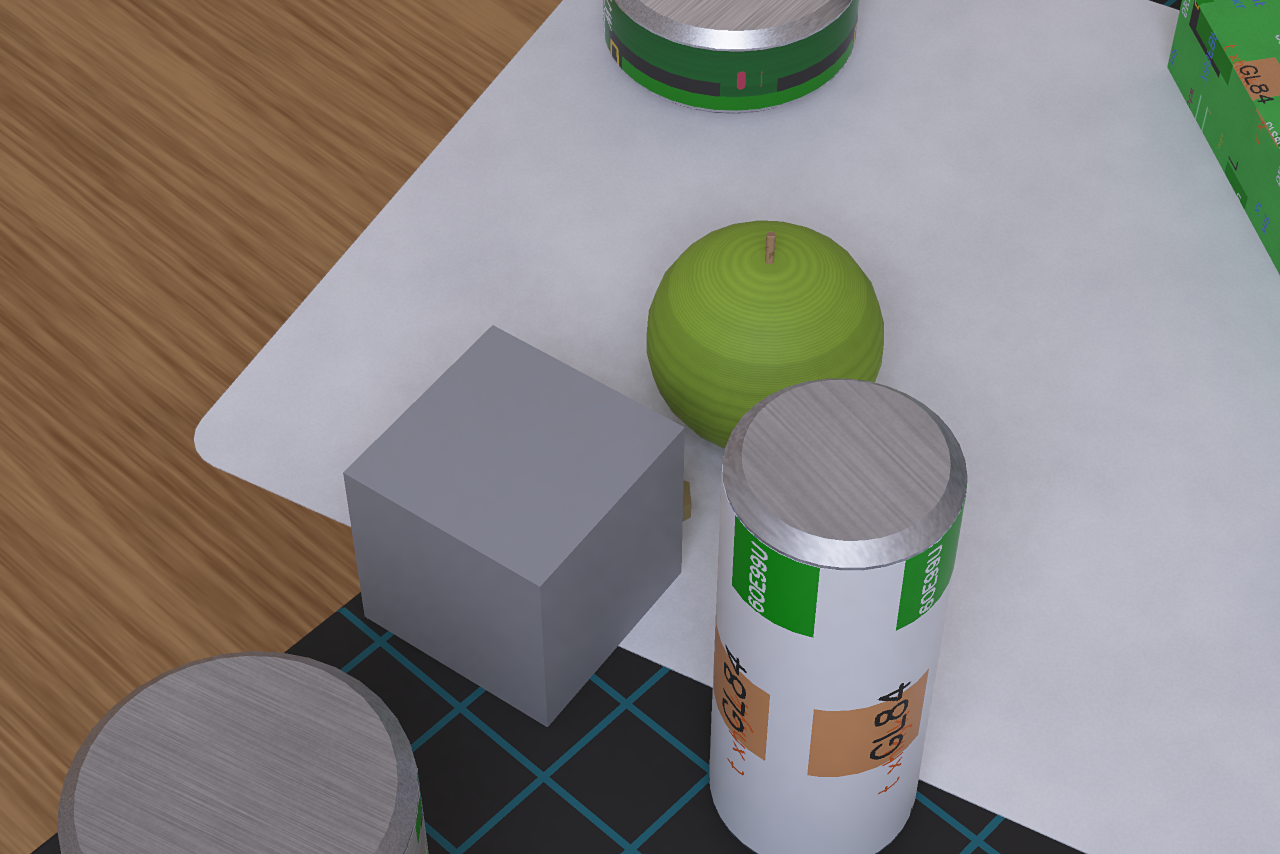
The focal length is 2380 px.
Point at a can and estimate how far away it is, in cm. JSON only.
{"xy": [830, 613], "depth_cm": 51.1}
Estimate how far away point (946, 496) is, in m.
0.507
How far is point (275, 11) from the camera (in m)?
1.990
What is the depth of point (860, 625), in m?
0.514
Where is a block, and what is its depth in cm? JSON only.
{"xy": [518, 522], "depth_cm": 59.2}
